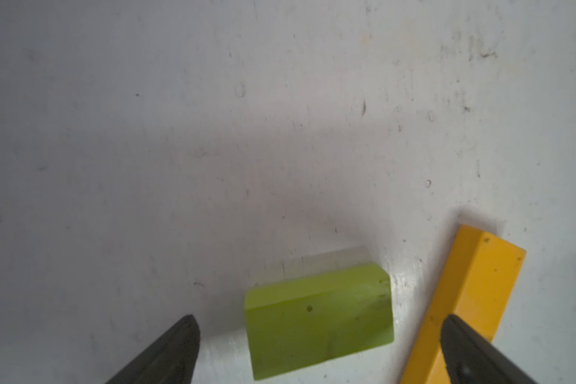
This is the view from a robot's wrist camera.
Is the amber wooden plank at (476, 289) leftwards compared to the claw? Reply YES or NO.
NO
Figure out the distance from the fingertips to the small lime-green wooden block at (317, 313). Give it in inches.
0.2 in
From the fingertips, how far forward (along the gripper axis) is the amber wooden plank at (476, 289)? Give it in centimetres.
1.9 cm
